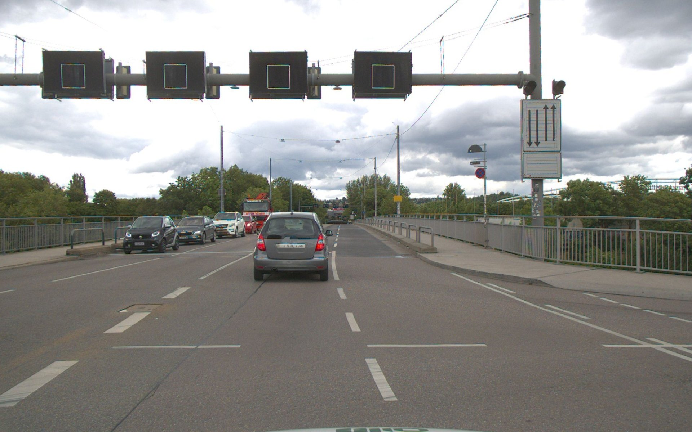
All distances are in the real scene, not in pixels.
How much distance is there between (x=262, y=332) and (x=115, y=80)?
1329cm

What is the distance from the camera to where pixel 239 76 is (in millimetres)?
18423

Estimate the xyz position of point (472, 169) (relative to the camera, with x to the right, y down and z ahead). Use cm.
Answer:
(485, -164, 2329)

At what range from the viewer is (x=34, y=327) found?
8.52 m

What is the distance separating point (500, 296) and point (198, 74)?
1154 centimetres

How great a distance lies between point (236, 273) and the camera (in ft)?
50.4

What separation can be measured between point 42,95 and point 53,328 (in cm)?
1188

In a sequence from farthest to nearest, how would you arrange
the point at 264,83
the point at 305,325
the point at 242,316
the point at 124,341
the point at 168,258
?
the point at 168,258 > the point at 264,83 > the point at 242,316 > the point at 305,325 > the point at 124,341

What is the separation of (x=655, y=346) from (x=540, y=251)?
10519 mm

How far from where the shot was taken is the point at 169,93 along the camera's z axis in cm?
1799

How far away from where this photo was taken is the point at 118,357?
6.47 m

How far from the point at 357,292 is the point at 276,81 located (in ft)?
28.0

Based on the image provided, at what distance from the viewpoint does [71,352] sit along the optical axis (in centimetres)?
676

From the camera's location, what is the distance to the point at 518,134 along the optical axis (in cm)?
1846

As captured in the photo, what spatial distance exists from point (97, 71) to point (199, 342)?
1344 centimetres

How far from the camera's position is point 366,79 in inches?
711

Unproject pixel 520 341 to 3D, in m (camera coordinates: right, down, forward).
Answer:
(2.18, 1.59, 7.50)

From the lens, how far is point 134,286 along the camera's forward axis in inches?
504

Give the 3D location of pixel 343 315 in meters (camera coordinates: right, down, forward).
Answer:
(-0.13, 1.55, 9.23)

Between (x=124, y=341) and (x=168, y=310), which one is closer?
(x=124, y=341)

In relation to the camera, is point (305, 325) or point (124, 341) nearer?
point (124, 341)

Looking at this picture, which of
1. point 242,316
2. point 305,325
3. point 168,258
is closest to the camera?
point 305,325

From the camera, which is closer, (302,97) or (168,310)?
(168,310)
